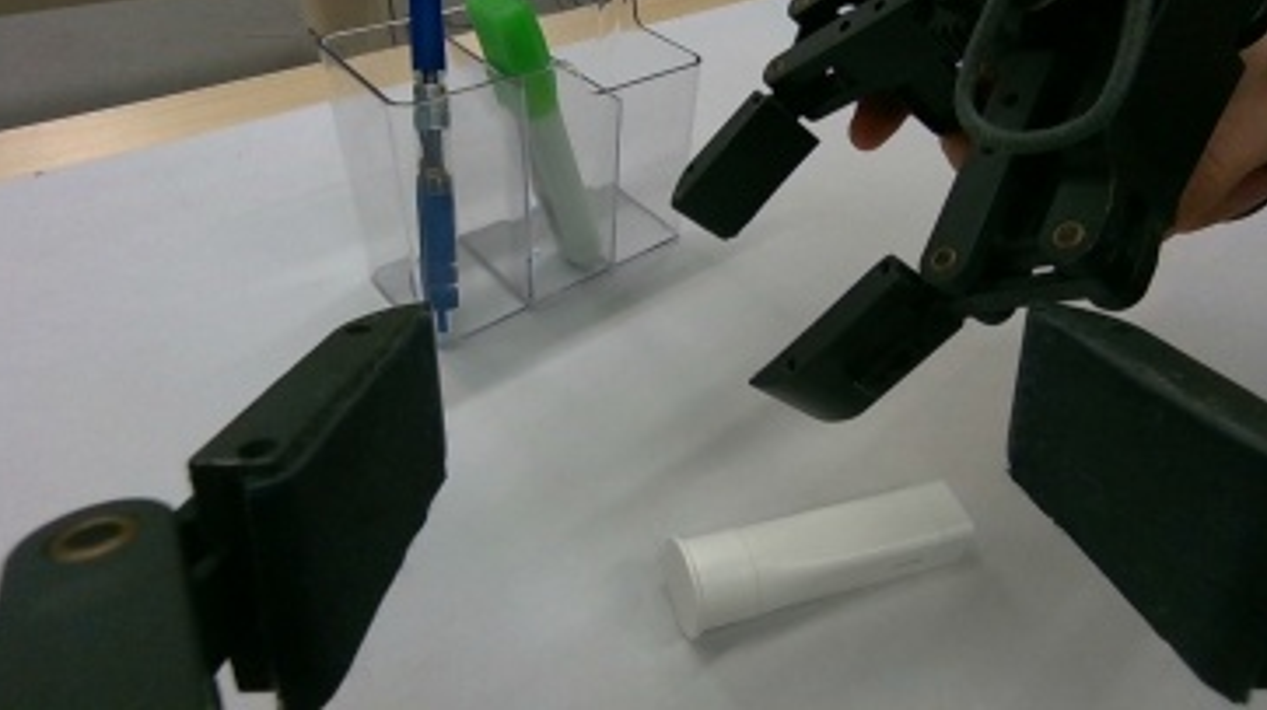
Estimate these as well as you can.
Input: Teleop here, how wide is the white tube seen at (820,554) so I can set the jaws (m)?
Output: 0.023 m
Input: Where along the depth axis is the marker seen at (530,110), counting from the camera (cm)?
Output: 25.1 cm
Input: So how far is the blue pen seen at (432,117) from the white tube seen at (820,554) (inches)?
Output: 6.7 in
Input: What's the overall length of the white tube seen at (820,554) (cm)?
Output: 9.1 cm
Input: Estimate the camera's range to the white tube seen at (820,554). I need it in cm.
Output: 21.0 cm
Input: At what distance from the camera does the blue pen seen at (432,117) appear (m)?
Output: 0.228 m
